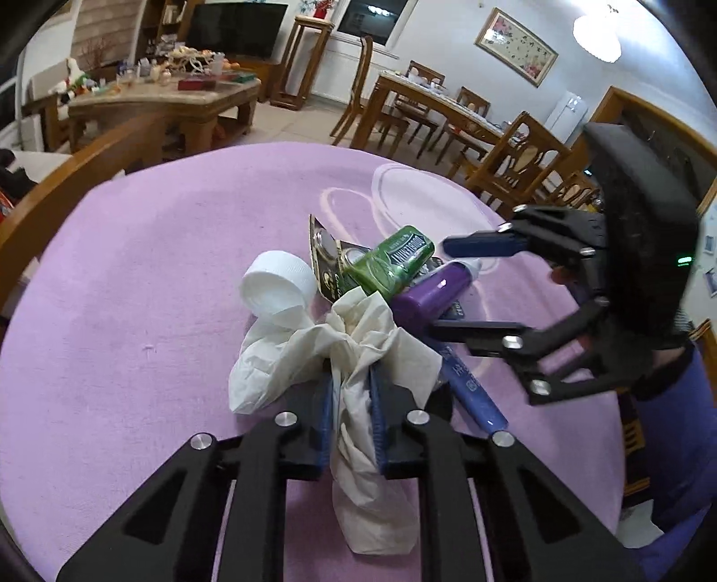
Prompt: How far is the surface at (186, 109) located from the surface at (353, 73)?
A. 242.2 centimetres B. 115.8 centimetres C. 506.4 centimetres
Response: A

Prompt: dist the surface at (401, 398) to the surface at (219, 368)?
A. 82.0 centimetres B. 38.1 centimetres C. 17.7 centimetres D. 8.2 centimetres
Response: D

Prompt: From the camera's point of view, is the surface at (186, 109) more than 52 centimetres away?
A. No B. Yes
Response: B

Prompt: How far into the scene is the surface at (353, 73), counting from the camera?
A. 118.5 centimetres B. 249.8 centimetres
Response: B

Prompt: The surface at (339, 314) is how far from the surface at (477, 167)?
A. 422.1 centimetres B. 193.1 centimetres C. 922.5 centimetres D. 88.4 centimetres
Response: B

Prompt: If I'm looking through this camera, how far away is the surface at (219, 368)?
A. 11.5 centimetres B. 17.9 centimetres C. 27.9 centimetres D. 43.4 centimetres
Response: A

Prompt: Is the surface at (401, 398) less than 4 centimetres away from where the picture was taken?
A. No B. Yes
Response: A

